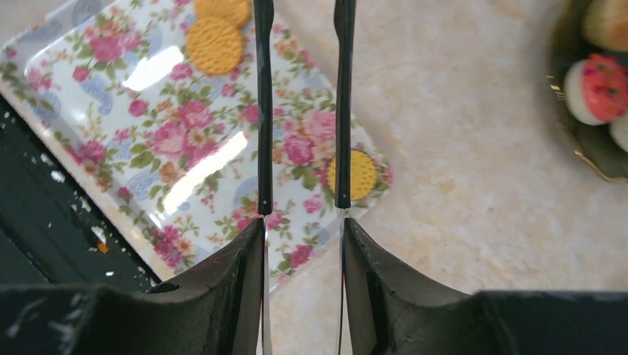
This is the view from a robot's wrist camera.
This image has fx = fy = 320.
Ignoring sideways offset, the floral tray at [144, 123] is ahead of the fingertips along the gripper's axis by 139 millimetres.
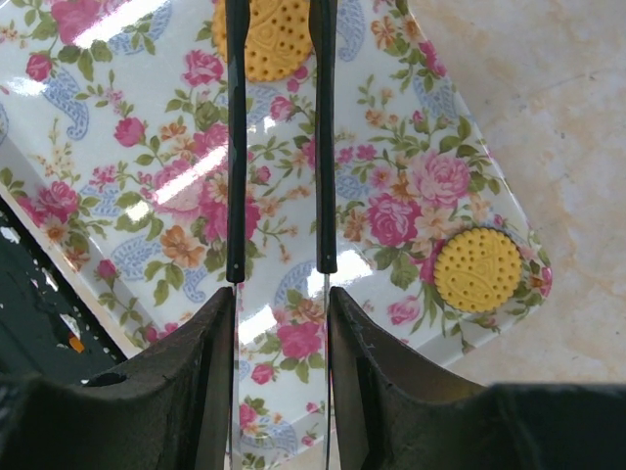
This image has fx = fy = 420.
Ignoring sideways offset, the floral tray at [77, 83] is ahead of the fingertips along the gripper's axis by 117 millimetres.
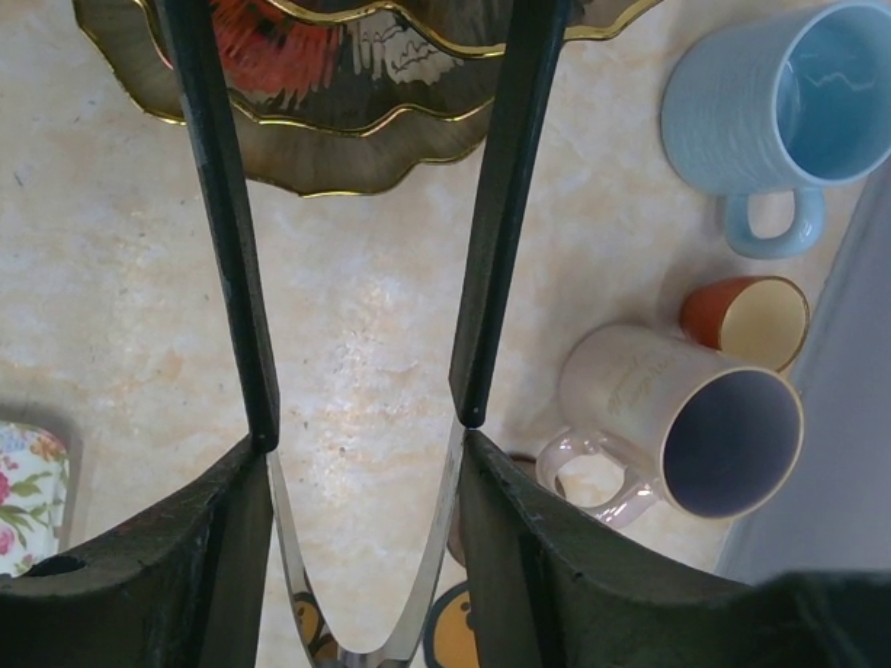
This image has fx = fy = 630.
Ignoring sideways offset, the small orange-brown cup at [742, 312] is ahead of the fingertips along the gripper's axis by 182 millimetres.
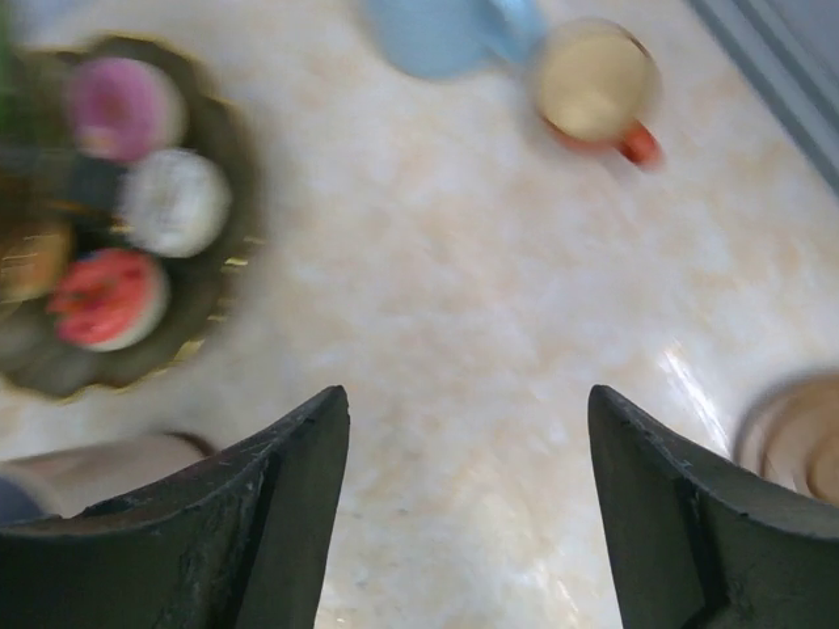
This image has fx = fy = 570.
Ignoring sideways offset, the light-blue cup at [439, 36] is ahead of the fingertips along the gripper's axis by 260 millimetres.
